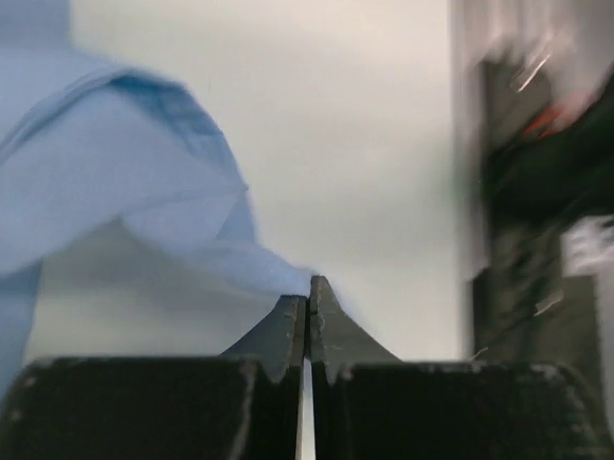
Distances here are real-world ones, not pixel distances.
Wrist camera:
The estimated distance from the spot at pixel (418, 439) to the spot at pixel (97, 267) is 226 millimetres.
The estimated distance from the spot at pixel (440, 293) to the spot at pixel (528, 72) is 182 millimetres.
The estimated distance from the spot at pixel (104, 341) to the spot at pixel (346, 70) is 223 millimetres.
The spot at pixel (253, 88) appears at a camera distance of 256 millimetres.
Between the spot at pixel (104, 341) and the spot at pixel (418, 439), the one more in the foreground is the spot at pixel (418, 439).
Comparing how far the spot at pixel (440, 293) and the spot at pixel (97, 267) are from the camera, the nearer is the spot at pixel (97, 267).
